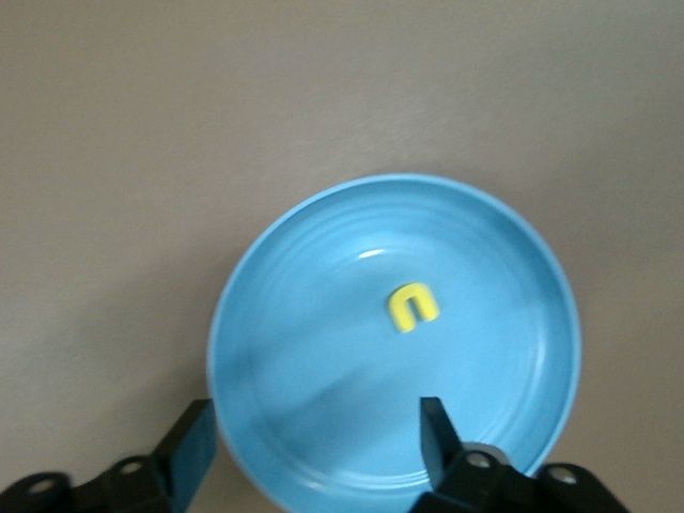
Let me know the depth of the spot at (522, 319). Roughly is fine.
Answer:
~234 mm
Where along the depth axis is the spot at (557, 284), counting from the camera? Roughly is fine.
Answer:
~219 mm
What distance is the spot at (146, 309) from the camera at? Roughly is fine.
Answer:
~227 mm
Distance of the spot at (454, 78) from camera < 420 mm?
Answer:
yes
camera to the spot at (78, 168) distance pls
Roughly is fine.
Answer:
~218 mm
